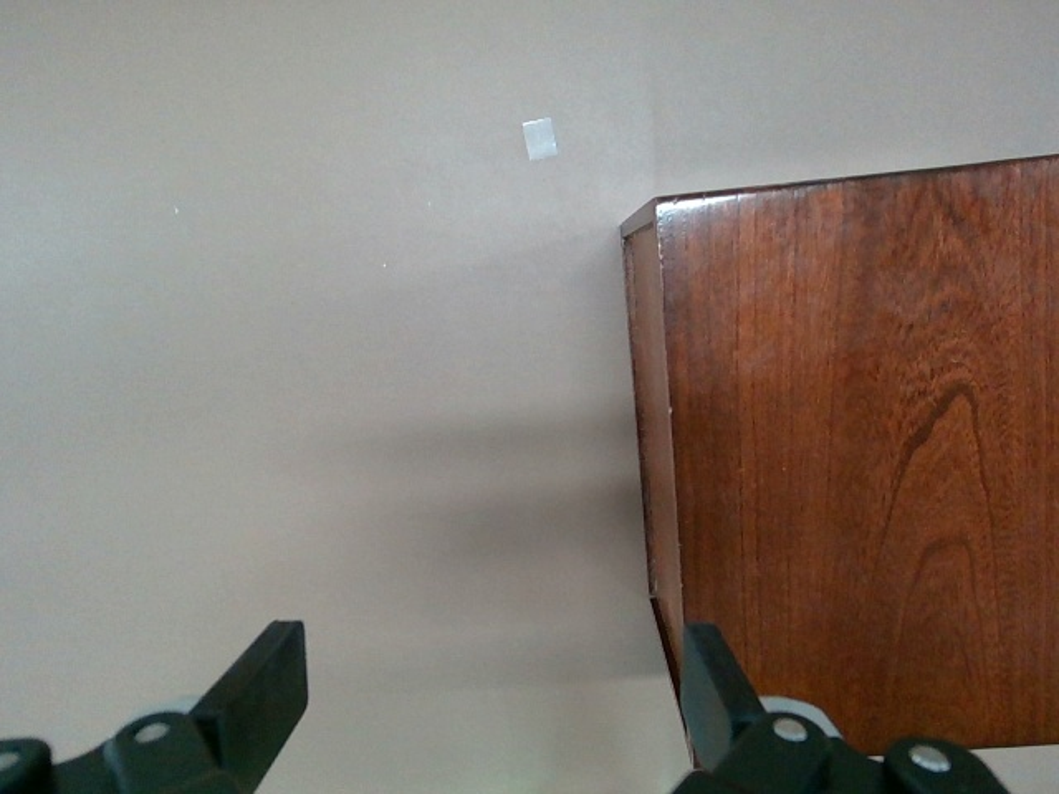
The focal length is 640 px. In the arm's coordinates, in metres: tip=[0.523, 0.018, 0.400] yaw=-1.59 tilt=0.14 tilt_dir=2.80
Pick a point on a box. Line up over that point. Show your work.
Box: at (861, 430)
Going straight down, the gripper lands at: (544, 371)
Offset right in the image ≈ 0.181 m
Offset up in the image ≈ 0.002 m
Image right, in the arm's axes = (cos(yaw), sin(yaw)) = (cos(-1.59), sin(-1.59)) = (-0.019, -1.000)
Image up, in the arm's axes = (-sin(yaw), cos(yaw)) = (1.000, -0.019)
Move = offset right × image right + offset up × image up = 0.181 × (-0.019, -1.000) + 0.002 × (1.000, -0.019) = (-0.001, -0.181) m
New position = tip + move = (0.523, 0.018) + (-0.001, -0.181) = (0.522, -0.163) m
Distance to move = √((-0.001)² + (-0.181)²) = 0.181 m
Lined up before the move (within 0.02 m)? 0.181 ≥ 0.02, so no
